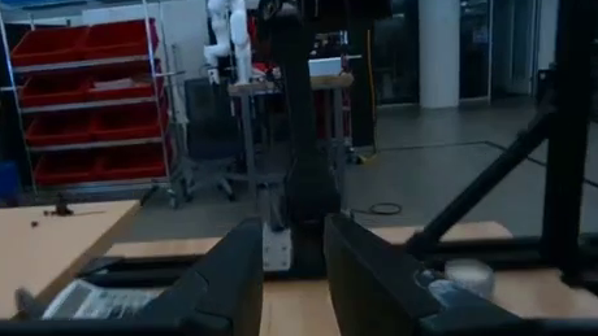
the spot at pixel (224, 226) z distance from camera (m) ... 2.99
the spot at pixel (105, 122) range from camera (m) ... 3.24
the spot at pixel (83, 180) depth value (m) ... 3.24
